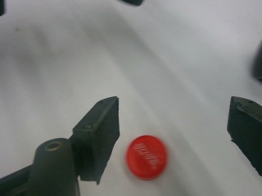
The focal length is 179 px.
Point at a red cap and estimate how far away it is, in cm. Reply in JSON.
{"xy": [146, 157], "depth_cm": 12.5}
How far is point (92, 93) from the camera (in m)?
0.161
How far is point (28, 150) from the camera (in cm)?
13.6
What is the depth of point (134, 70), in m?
0.173
